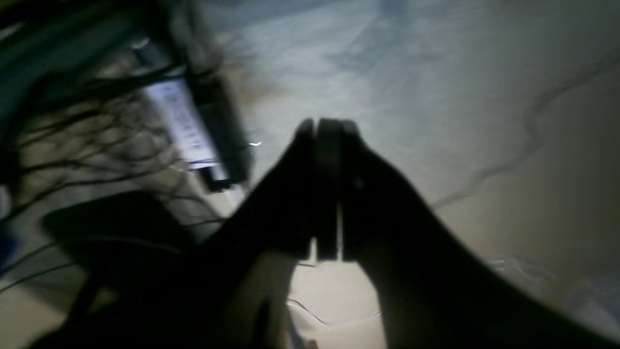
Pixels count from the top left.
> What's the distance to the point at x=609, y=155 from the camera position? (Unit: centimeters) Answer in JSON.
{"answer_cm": 26.2}
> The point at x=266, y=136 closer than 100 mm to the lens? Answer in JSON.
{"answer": false}
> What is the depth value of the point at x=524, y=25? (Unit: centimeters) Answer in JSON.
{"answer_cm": 20.9}
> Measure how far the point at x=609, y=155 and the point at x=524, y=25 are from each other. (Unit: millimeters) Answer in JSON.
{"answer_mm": 150}
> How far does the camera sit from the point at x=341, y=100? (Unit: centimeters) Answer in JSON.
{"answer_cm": 24.5}
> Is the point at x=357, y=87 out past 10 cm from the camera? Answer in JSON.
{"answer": true}
